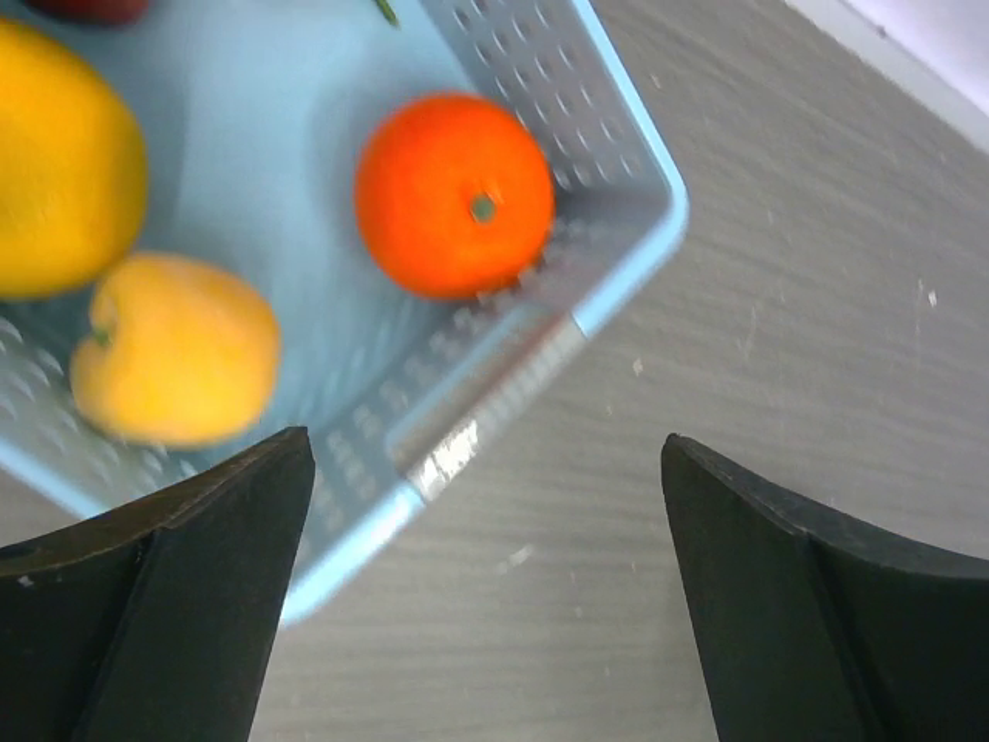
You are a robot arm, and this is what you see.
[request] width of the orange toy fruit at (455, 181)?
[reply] 7.0 centimeters, roughly.
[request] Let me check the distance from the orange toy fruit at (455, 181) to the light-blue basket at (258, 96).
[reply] The distance is about 9.1 centimeters.
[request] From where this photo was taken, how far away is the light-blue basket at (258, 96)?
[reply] The camera is 22.8 centimeters from the light-blue basket at (258, 96).
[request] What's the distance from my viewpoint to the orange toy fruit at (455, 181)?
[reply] Somewhere near 20.0 centimeters.
